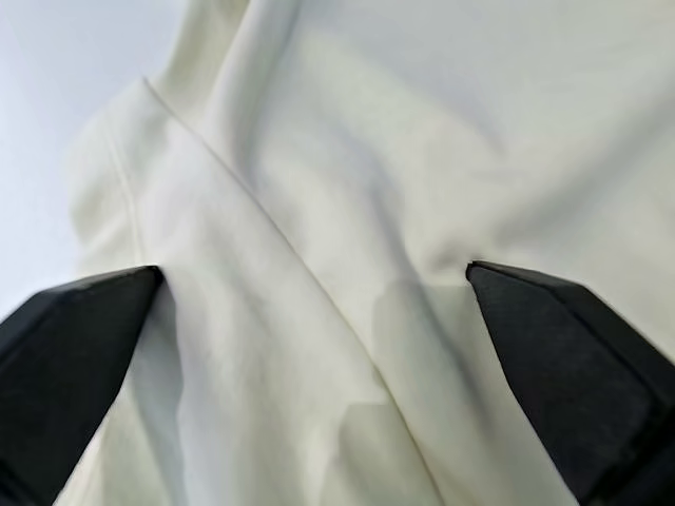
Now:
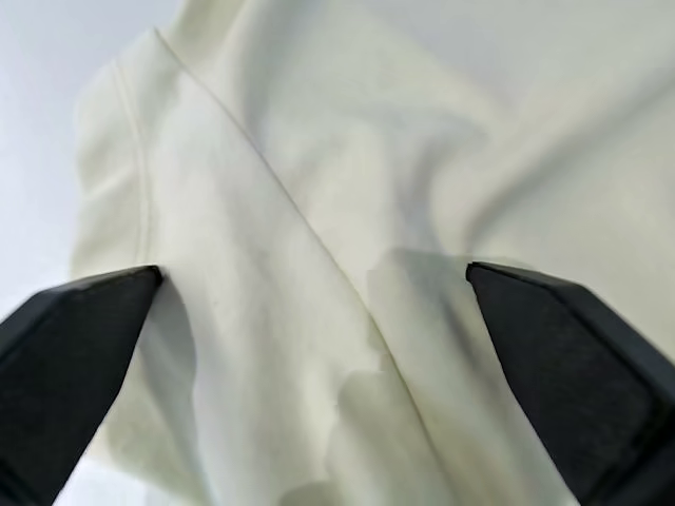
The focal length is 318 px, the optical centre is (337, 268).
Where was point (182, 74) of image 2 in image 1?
[171, 120]
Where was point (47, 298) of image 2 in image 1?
on the gripper
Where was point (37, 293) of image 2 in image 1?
on the gripper
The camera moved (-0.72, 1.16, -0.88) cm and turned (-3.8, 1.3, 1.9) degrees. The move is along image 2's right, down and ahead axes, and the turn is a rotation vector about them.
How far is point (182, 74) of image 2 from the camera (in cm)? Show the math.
In image 1: (171, 120)
Lens distortion: small
Corrected for the turn = (171, 120) rotated by (3.8, -1.3, -1.9) degrees = (150, 97)
Shift in x = 150 - 182 = -32 px
Pixels from centre = 150 - 337 = -187 px
Depth = (focal length * move right - pixels from centre * move ahead) / shift = (318 * (-0.72) - (-187) * (-0.88)) / (-32) = (-228.96 - 164.56) / (-32) = -393.52 / (-32) = 12.3 cm
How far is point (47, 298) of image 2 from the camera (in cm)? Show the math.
In image 1: it moves with the camera, so can't triangulate
Depth by eye ≈ 6.3 cm
